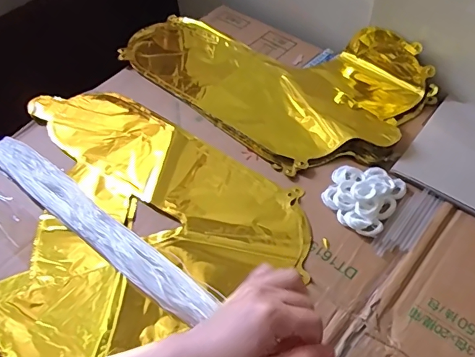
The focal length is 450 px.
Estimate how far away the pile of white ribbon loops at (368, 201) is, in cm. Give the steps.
Opposite edges: (332, 173), (395, 209)
Physical span ≈ 7.9 cm
Span in the image = √((395 - 332)² + (209 - 173)²) = 73 px
Depth = focal length · physical span / span in the image = 450 · 7.9 / 73 = 48.7 cm
